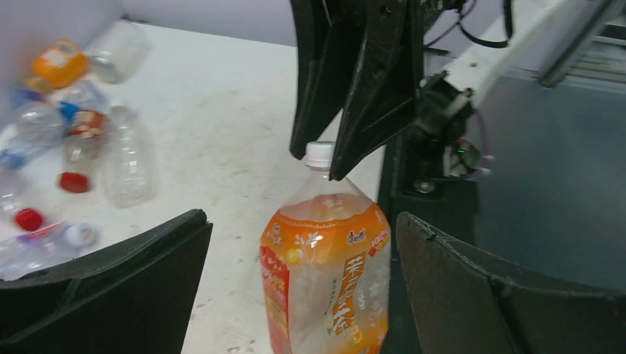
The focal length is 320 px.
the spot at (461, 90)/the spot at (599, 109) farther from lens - The spot at (599, 109)
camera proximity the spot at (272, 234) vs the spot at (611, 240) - The spot at (272, 234)
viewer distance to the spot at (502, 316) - 6 cm
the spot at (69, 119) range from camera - 54 cm
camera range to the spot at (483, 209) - 52 cm
